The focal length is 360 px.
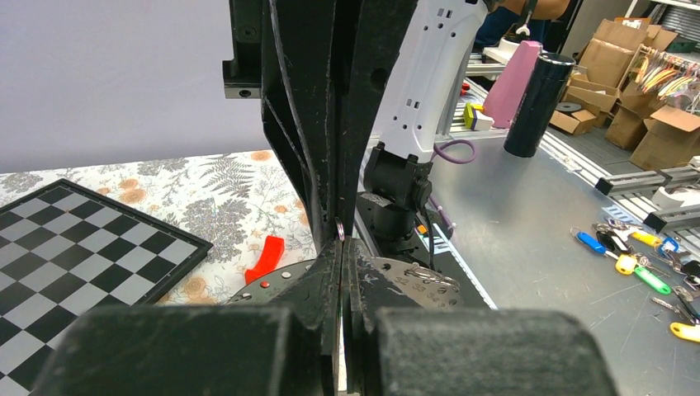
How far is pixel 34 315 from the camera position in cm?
38.9

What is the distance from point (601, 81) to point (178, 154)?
12.138 ft

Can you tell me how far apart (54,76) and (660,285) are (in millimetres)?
996

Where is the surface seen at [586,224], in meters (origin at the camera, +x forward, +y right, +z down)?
(0.617, 0.412, 0.041)

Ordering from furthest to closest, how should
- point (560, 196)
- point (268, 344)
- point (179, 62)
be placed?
point (560, 196)
point (179, 62)
point (268, 344)

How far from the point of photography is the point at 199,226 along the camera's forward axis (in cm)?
54.8

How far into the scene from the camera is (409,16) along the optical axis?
0.122m

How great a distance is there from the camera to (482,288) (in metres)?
0.490

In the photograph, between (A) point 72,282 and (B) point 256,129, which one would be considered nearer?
(A) point 72,282

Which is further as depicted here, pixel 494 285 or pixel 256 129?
pixel 256 129

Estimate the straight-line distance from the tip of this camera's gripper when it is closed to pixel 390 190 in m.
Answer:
0.322

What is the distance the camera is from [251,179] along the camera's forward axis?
0.653 metres

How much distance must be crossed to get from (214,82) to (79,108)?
0.233m

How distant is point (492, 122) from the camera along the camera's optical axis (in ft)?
2.890

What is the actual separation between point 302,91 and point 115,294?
0.419 metres

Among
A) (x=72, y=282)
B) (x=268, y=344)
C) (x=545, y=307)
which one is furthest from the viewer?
(x=545, y=307)

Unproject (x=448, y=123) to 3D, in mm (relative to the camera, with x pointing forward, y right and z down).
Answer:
(821, 225, -182)

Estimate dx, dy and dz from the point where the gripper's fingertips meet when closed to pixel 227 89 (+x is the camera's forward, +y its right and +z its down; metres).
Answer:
(0.023, -0.058, -0.073)

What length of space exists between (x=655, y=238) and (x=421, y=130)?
479 millimetres

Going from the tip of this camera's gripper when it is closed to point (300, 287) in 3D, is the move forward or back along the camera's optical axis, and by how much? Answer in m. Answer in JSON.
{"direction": "back", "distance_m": 0.059}

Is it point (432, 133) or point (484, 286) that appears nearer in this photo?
point (432, 133)

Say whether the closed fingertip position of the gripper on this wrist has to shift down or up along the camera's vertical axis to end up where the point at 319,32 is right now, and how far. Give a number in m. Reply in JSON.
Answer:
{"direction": "up", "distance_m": 0.074}

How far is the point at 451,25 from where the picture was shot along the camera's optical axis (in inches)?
15.50

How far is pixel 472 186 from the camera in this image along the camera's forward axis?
0.686 metres

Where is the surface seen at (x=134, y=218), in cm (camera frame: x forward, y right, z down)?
(52.1, -32.2, 2.4)

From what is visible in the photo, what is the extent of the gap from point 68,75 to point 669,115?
10.233 feet

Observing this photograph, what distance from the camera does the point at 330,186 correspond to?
14.6 cm
